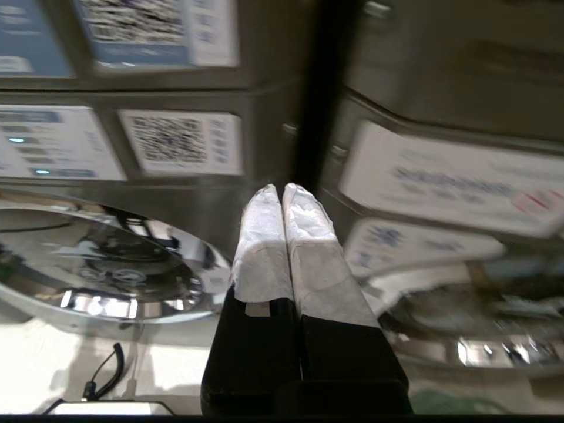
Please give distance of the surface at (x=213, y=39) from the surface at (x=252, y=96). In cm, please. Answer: 5.9 centimetres or so.
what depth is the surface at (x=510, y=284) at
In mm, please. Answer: Estimated at 528 millimetres.
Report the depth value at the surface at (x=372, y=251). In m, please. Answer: That's 0.471 metres.
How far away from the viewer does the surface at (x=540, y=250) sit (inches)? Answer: About 16.5 inches from the camera.
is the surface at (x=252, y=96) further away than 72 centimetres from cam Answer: No.
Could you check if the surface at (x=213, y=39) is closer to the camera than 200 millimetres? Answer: No.
